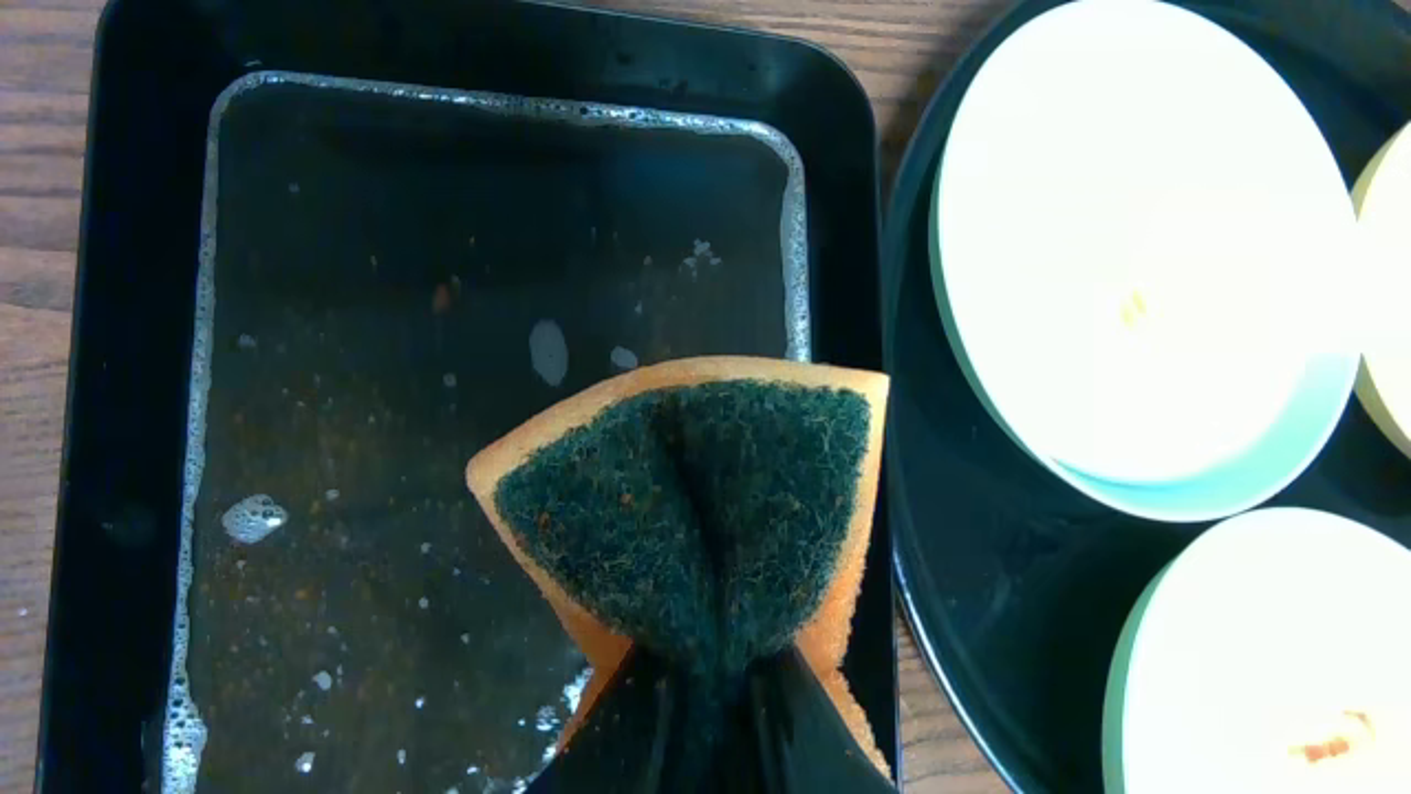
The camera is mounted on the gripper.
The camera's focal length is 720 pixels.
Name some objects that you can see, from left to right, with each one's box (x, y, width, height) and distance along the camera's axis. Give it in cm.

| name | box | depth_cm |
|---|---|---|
| black rectangular tray | [37, 0, 863, 792] | 17.2 |
| black round tray | [882, 0, 529, 792] | 23.9 |
| white bowl | [933, 0, 423, 521] | 26.7 |
| white bowl | [1102, 507, 309, 287] | 25.1 |

